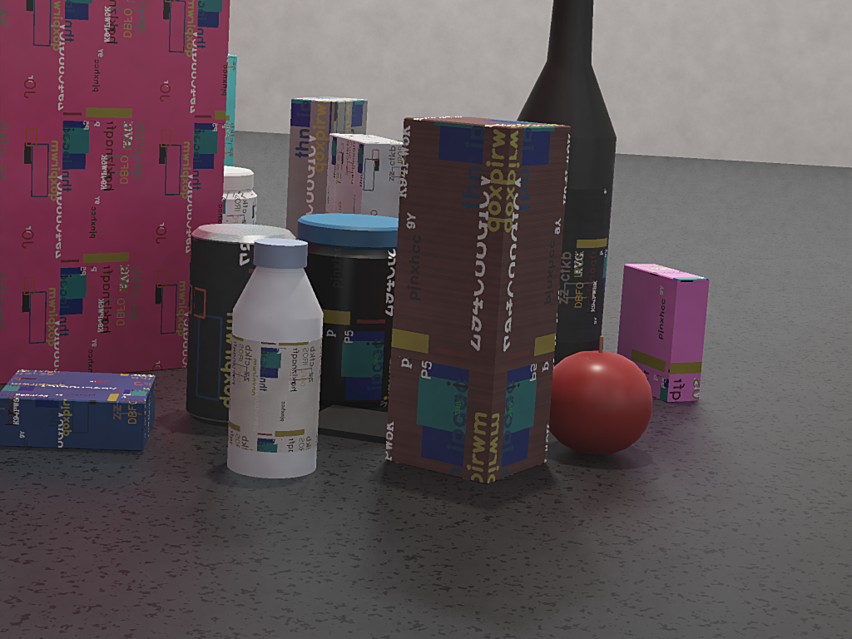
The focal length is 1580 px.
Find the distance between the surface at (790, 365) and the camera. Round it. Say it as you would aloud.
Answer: one hundred thirty centimetres
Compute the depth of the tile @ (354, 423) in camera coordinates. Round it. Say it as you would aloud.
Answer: one hundred centimetres
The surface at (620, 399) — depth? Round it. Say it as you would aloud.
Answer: ninety-five centimetres
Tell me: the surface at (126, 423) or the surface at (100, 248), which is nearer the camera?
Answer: the surface at (126, 423)
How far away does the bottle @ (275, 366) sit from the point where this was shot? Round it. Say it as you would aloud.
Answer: eighty-seven centimetres
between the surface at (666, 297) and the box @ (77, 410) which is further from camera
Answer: the surface at (666, 297)
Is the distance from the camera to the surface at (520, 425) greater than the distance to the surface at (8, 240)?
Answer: nope
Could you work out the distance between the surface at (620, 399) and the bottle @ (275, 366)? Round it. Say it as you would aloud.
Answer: twenty-one centimetres
